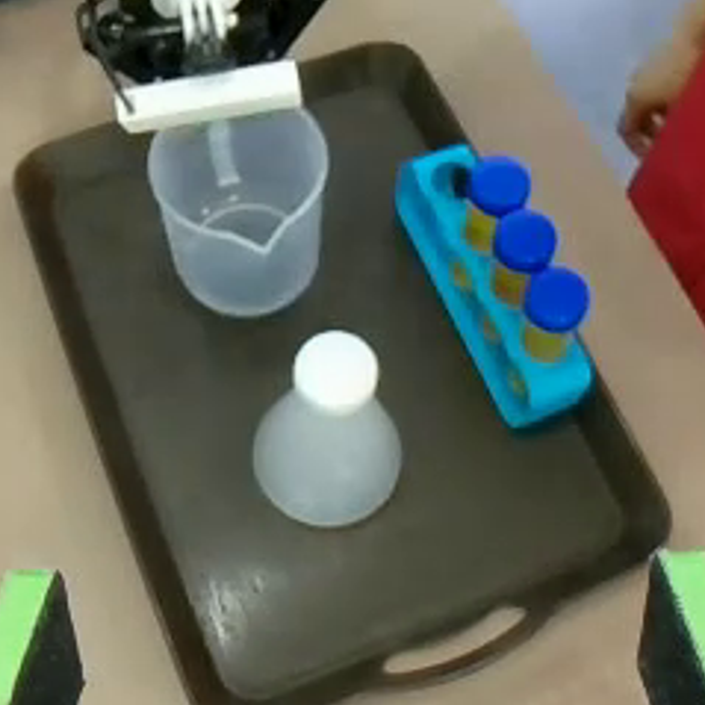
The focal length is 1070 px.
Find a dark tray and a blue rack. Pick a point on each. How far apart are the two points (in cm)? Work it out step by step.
Dark tray: pixel (293, 617), depth ≈ 57.0 cm
Blue rack: pixel (529, 387), depth ≈ 57.9 cm
Difference across the image ≈ 18.1 cm
Depth difference = 57.9 - 57.0 = 0.9 cm
Distance = sqrt(difference across the image^2 + depth difference^2) = sqrt(18.1^2 + 0.9^2) = 18.1 cm
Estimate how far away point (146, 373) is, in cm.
63.2
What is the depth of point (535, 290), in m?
0.546
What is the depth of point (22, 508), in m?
0.596
